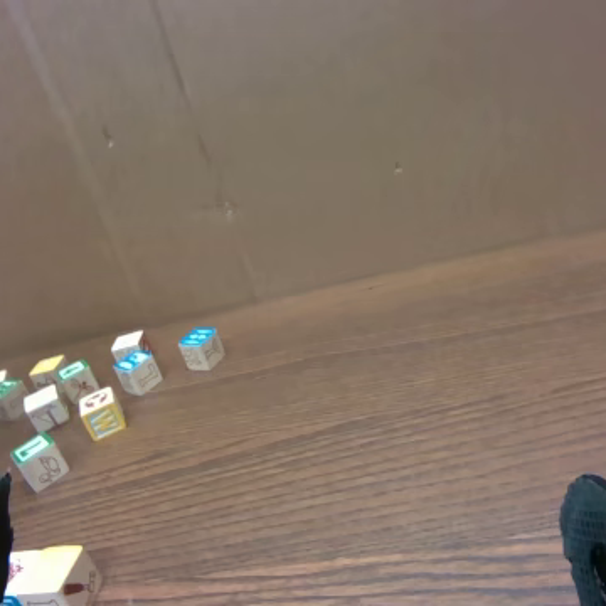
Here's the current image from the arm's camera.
[request] how far forward along the tool axis is the yellow cube @ (x=98, y=406) relative to the finger tips
[reply] approx. 320 millimeters
[request] how far forward along the tool axis is the soccer-ball block @ (x=39, y=460) relative to the finger tips
[reply] approx. 268 millimeters
[request] how far sideways is the yellow cube @ (x=98, y=406) from the tool tip
[reply] 179 millimeters to the left
[request] teleop check: sideways distance from claw to the soccer-ball block @ (x=39, y=460)?
[reply] 211 millimeters to the left
